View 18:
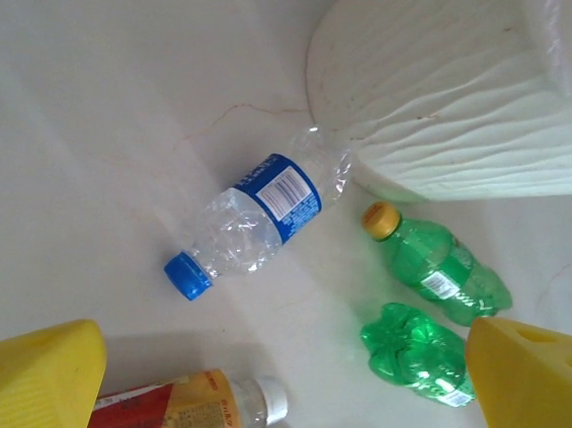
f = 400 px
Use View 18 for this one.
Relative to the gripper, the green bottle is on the right.
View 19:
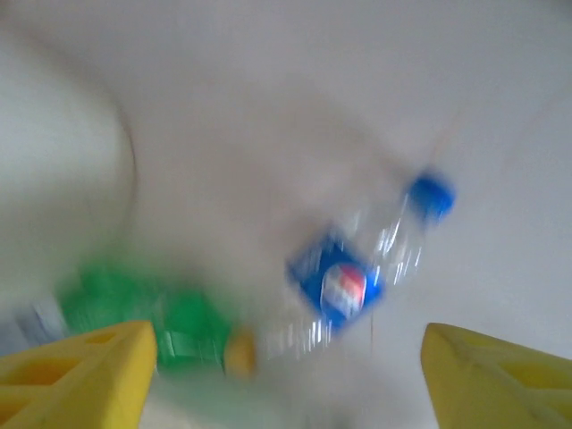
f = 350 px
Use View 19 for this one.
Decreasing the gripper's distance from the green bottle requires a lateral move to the left.
